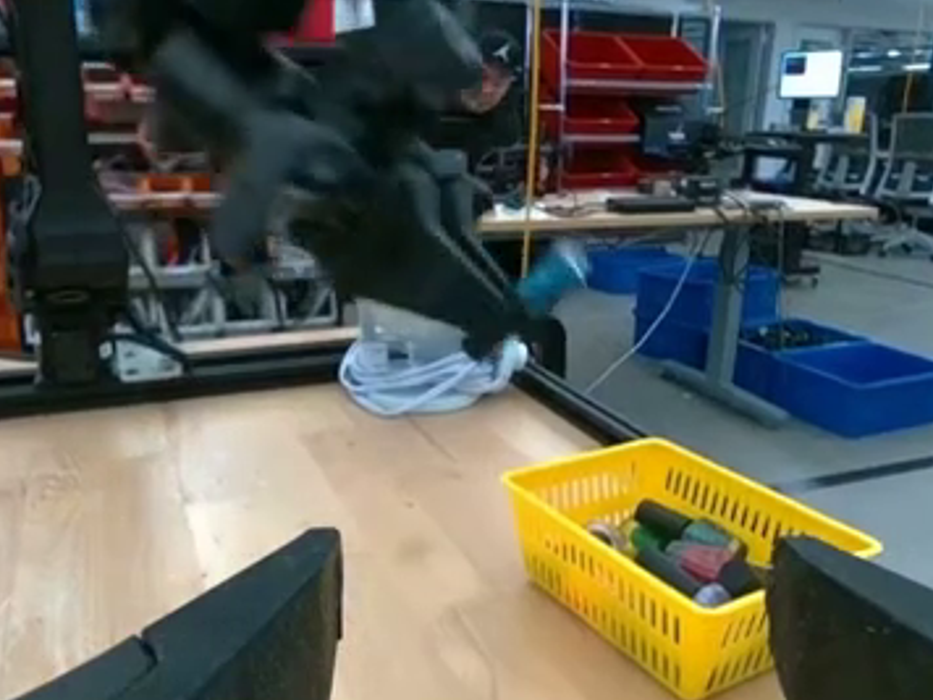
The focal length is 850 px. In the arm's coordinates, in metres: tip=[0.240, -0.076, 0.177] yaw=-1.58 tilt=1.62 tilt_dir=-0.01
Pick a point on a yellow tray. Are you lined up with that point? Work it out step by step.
Yellow tray: at (698, 646)
Spot straight below the gripper: below the image
Gap right in the image: about 0.083 m
Gap up in the image: about 0.200 m
Image right, in the arm's axes = (cos(yaw), sin(yaw)) = (cos(-1.58), sin(-1.58)) = (-0.009, -1.000)
Image up, in the arm's axes = (-sin(yaw), cos(yaw)) = (1.000, -0.009)
Move = gap right * image right + gap up * image up = 0.083 * (-0.009, -1.000) + 0.200 * (1.000, -0.009) = (0.199, -0.085) m
New position = tip + move = (0.240, -0.076) + (0.199, -0.085) = (0.439, -0.161) m
Length of the move = sqrt(0.199^2 + (-0.085)^2) = 0.216 m
Lined up (within 0.02 m)? 0.216 >= 0.02, so no
